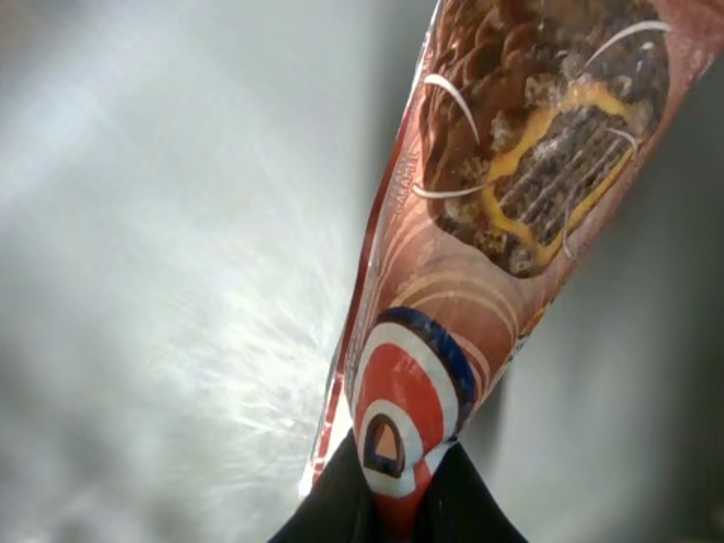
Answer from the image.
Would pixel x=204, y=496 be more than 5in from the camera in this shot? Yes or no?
Yes

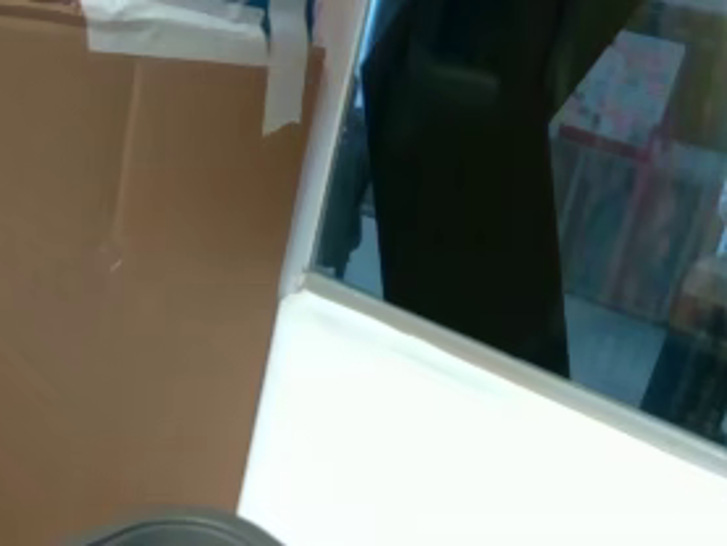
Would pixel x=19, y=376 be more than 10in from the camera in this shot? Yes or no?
Yes

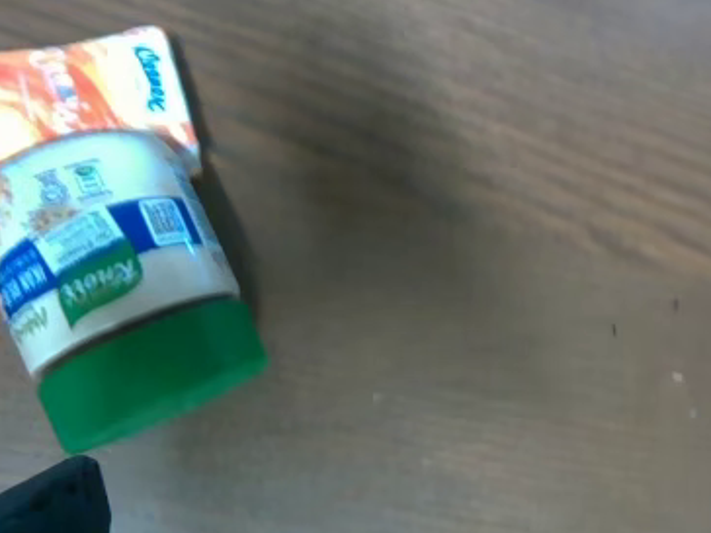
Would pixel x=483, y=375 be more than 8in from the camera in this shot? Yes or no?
Yes

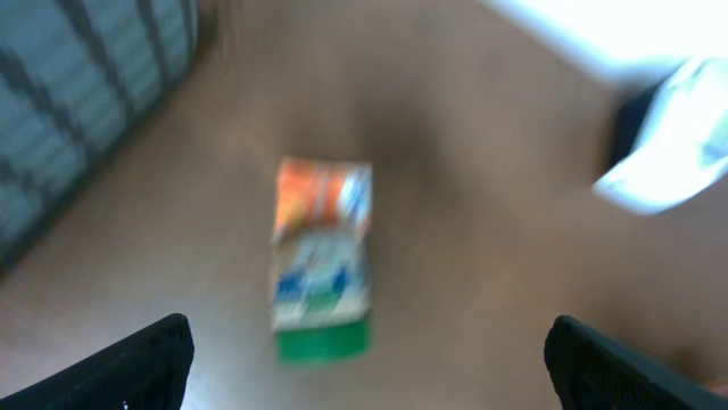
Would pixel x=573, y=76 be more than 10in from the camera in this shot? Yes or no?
Yes

